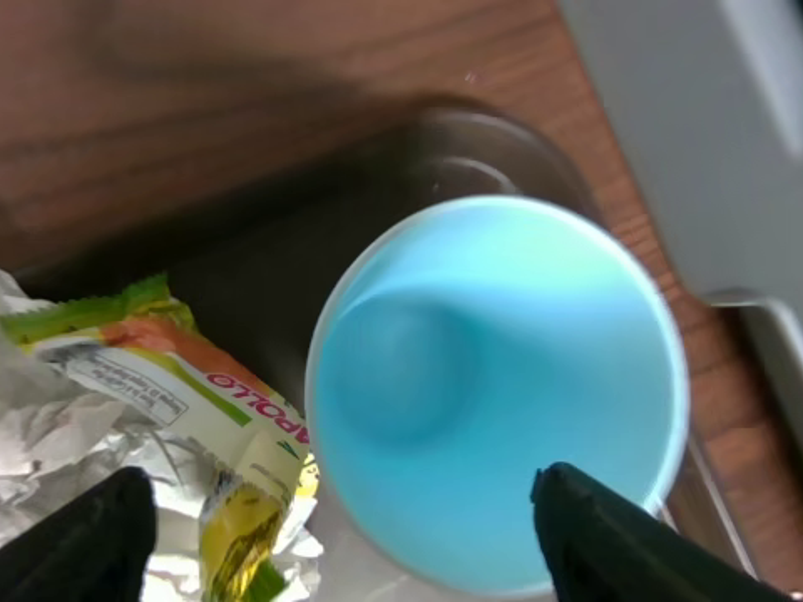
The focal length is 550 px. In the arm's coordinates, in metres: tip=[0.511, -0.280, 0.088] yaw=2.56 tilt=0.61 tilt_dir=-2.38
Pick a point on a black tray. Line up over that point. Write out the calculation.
Black tray: pixel (256, 251)
Spot straight below the gripper: (332, 491)
Offset right in the image ≈ -0.015 m
Offset up in the image ≈ 0.062 m
Image right, in the arm's axes = (cos(yaw), sin(yaw)) = (cos(2.56), sin(2.56)) = (-0.836, 0.549)
Image up, in the arm's axes = (-sin(yaw), cos(yaw)) = (-0.549, -0.836)
Move = offset right × image right + offset up × image up = -0.015 × (-0.836, 0.549) + 0.062 × (-0.549, -0.836) = (-0.021, -0.060) m
Goal = tip + move = (0.511, -0.280) + (-0.021, -0.060) = (0.490, -0.340) m
Distance to move = √((-0.021)² + (-0.060)²) = 0.064 m
Already lined up (within 0.02 m)? 0.064 ≥ 0.02, so no
